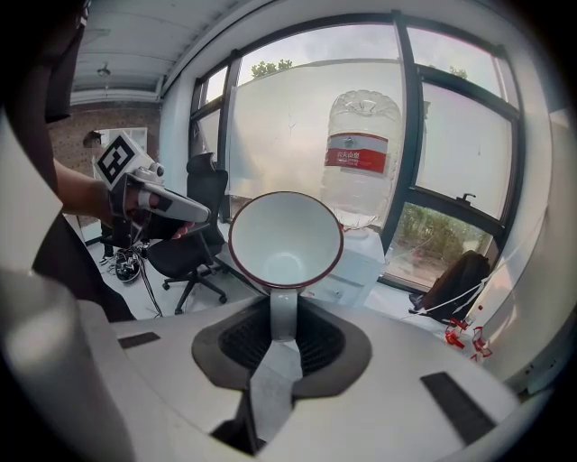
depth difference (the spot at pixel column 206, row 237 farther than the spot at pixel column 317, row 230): 89.1 centimetres.
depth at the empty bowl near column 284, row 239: 11.0 centimetres.
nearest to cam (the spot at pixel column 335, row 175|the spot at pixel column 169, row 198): The spot at pixel column 169, row 198.
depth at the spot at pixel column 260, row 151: 119.3 centimetres.
